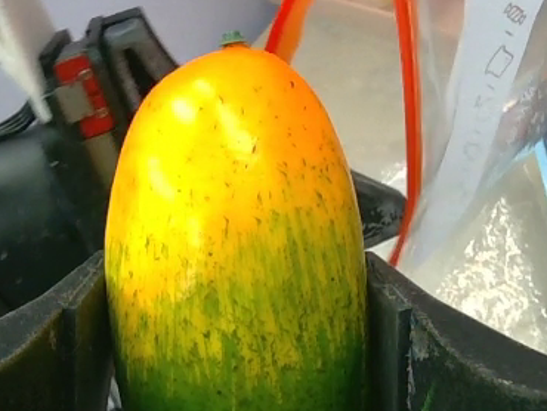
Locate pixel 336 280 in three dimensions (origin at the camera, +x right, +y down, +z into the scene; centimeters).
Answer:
(1.1, 1.3, 10.6)

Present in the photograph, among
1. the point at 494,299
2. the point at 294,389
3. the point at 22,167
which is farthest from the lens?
the point at 494,299

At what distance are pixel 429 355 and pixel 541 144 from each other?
0.876 ft

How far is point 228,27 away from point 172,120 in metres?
0.63

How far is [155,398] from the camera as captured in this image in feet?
0.34

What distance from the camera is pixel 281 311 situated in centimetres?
9.9

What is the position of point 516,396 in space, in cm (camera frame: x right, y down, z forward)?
(2.7, 2.1, 6.5)

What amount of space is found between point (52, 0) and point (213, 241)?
57.1 centimetres

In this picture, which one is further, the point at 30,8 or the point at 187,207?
the point at 30,8

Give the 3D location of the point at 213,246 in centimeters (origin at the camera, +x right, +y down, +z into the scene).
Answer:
(-1.0, 0.7, 9.9)

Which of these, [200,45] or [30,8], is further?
[200,45]

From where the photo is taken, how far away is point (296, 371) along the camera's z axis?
100 mm

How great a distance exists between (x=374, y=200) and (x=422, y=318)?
10.7cm

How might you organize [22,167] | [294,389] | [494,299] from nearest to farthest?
[294,389]
[22,167]
[494,299]

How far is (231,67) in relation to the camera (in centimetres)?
11.5

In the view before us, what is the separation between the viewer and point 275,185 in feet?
0.34

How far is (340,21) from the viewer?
0.60 m

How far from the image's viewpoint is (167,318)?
101 mm

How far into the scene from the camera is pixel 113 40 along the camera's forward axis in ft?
0.49

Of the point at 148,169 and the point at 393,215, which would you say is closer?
the point at 148,169

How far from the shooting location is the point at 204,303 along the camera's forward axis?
0.10 metres

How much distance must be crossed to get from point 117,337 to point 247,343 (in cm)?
3.2

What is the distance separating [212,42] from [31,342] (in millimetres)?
654
